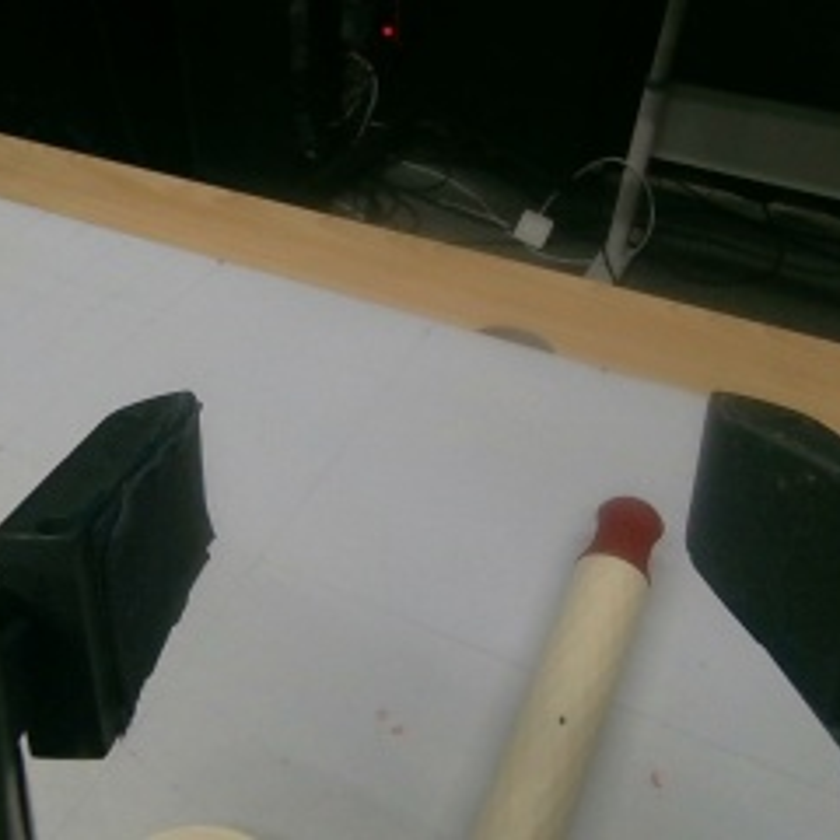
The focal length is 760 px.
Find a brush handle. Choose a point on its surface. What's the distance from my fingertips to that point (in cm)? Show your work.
Where the fingertips would meet: at (446, 478), depth ≈ 11.2 cm
Brush handle: at (530, 799), depth ≈ 17.8 cm
Ahead = object depth - fingertip depth = 17.8 - 11.2 = 6.6 cm
Right of the fingertips ≈ 2.5 cm
Down from the fingertips ≈ 8.1 cm
Total distance = √(ahead² + right² + down²) = √(6.6² + 2.5² + 8.1²) = 10.7 cm
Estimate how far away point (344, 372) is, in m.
0.326
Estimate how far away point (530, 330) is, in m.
0.380
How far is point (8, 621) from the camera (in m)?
0.069
